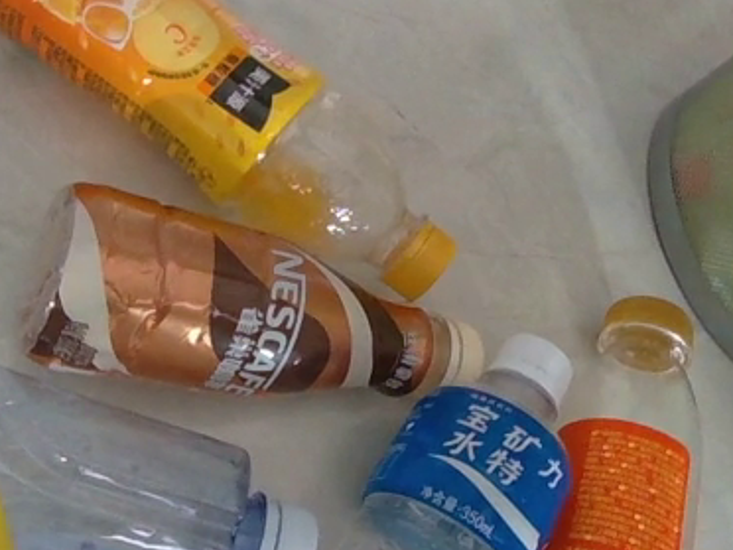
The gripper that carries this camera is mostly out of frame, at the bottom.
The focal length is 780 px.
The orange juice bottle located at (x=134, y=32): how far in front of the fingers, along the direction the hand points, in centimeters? 19.6 cm
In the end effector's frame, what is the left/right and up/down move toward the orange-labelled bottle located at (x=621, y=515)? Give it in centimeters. right 8.2 cm, down 13.8 cm
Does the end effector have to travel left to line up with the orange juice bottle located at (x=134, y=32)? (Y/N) Y
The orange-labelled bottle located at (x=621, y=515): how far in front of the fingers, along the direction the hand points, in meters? 0.133 m
